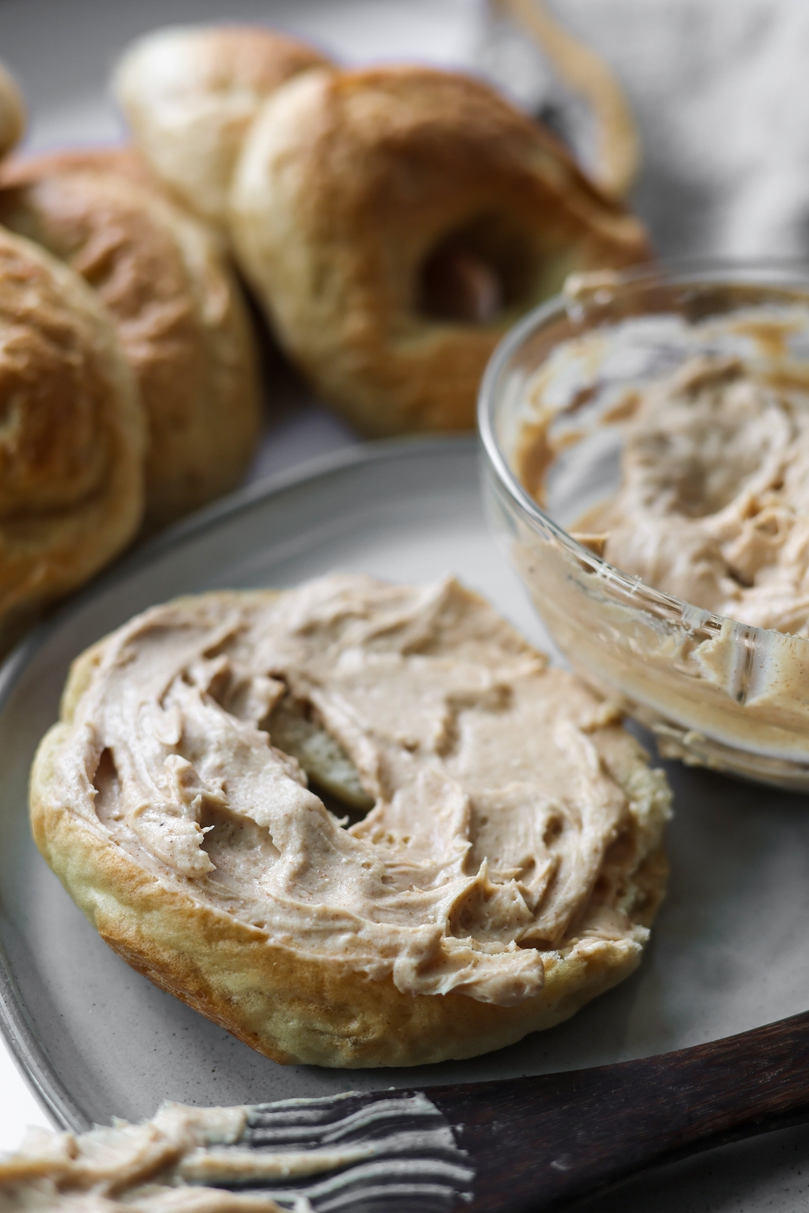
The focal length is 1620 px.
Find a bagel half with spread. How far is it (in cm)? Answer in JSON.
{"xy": [385, 890], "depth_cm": 24.3}
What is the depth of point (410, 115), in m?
0.363
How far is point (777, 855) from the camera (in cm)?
27.4
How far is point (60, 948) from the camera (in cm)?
25.5
